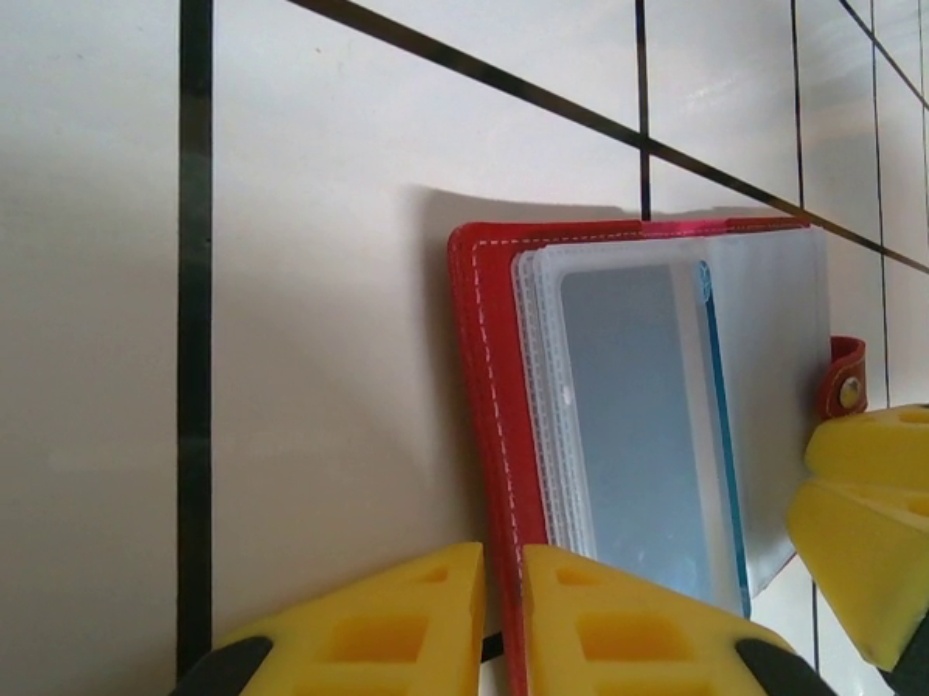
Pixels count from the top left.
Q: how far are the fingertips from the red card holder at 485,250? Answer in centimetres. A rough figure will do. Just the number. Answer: 5
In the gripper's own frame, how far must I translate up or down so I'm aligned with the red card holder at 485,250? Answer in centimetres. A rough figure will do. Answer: up by 4
